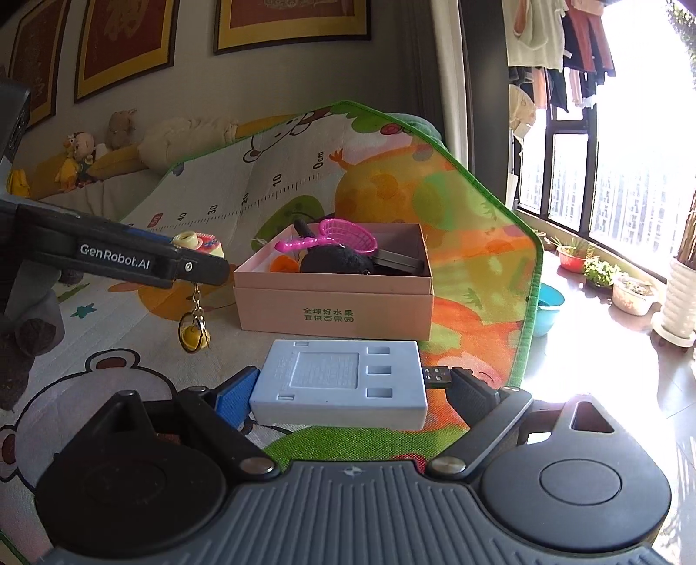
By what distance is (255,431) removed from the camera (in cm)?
21.1

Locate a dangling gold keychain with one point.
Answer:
(194,330)

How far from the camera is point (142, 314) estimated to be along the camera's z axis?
1.210 ft

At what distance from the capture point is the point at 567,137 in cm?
230.7

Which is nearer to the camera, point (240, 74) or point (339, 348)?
point (339, 348)

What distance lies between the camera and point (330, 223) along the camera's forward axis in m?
0.435

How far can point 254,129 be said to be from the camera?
1029 mm

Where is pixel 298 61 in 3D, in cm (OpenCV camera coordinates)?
(-22.9, -98.8, 111.8)

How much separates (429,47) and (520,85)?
5.194 feet

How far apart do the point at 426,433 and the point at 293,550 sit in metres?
0.195

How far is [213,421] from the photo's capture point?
71 mm

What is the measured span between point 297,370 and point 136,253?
0.083 m

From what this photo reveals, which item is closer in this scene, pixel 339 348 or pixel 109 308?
pixel 339 348

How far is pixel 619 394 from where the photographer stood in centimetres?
88.1

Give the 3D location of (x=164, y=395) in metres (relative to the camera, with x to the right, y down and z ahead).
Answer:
(-0.163, 0.090, 0.237)

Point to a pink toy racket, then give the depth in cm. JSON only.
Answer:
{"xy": [348, 235], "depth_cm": 44.3}

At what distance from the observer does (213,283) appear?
16.9 centimetres

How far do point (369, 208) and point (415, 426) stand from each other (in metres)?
0.450

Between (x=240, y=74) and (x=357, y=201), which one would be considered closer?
(x=357, y=201)
